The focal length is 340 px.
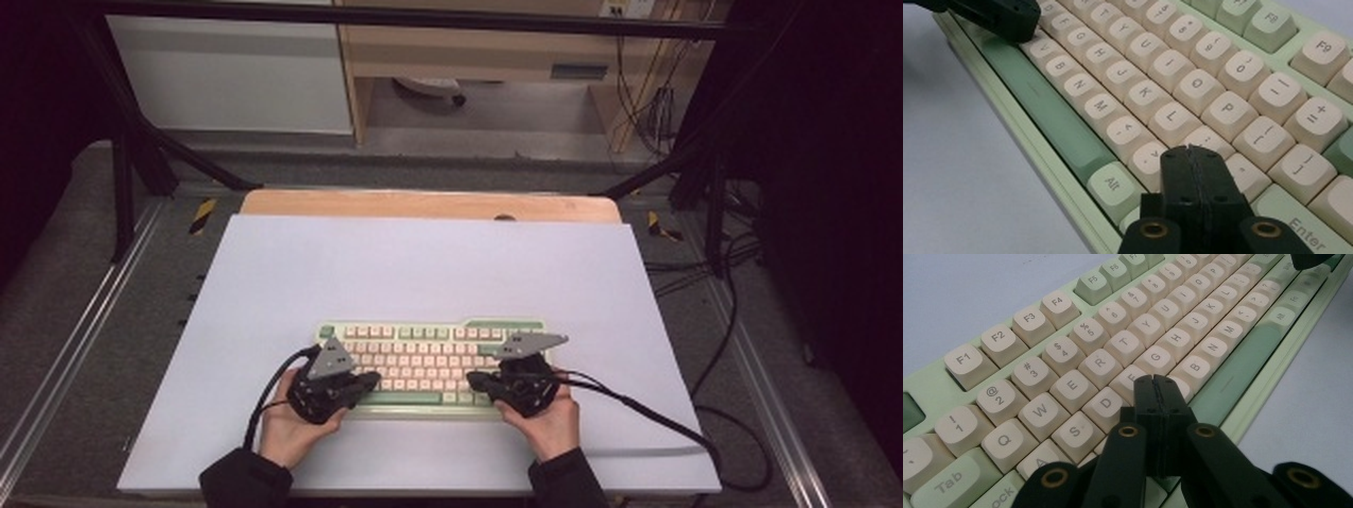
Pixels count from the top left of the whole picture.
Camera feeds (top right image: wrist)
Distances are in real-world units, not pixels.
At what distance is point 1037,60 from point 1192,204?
0.468 feet

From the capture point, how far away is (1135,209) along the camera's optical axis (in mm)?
127

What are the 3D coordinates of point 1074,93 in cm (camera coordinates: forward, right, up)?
(16.7, -2.5, 1.6)

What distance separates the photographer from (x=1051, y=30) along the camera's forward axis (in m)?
0.20

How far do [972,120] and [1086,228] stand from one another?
0.397ft

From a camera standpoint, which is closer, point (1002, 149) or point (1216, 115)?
point (1216, 115)

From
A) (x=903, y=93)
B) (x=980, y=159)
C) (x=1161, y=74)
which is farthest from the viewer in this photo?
(x=903, y=93)

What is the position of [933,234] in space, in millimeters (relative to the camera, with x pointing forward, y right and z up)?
(175, -97, -54)

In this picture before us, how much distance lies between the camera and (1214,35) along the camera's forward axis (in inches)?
6.26

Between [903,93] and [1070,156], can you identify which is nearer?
[1070,156]

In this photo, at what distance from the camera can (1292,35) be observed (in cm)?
15.5

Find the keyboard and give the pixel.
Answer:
[1218, 82]

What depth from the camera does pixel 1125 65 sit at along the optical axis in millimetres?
170

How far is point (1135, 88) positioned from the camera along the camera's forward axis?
0.16 meters

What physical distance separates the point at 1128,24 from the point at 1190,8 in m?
0.04

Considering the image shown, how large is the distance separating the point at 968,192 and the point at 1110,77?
0.319ft

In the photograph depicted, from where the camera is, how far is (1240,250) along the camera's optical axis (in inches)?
2.48

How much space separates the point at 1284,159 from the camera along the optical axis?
0.12 meters
